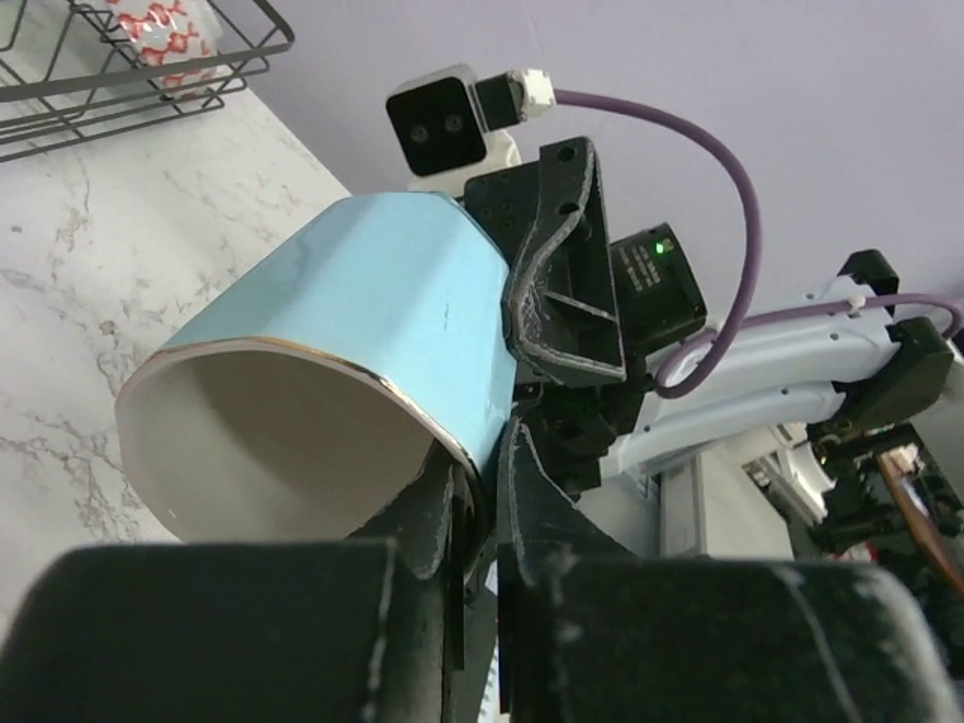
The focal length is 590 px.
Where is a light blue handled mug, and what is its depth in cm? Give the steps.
Pixel: (298, 399)
Opposite edges: (168, 528), (505, 262)
Size in the image = sqrt((505 - 168)^2 + (528 - 262)^2) = 429 px
True size: about 11.6 cm
Depth = focal length * true size / size in the image = 590 * 11.6 / 429 = 16.0 cm
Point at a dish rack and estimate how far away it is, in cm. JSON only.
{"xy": [45, 45], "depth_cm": 47.0}
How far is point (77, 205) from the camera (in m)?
0.417
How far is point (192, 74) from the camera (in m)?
0.473
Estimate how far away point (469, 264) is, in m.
0.163
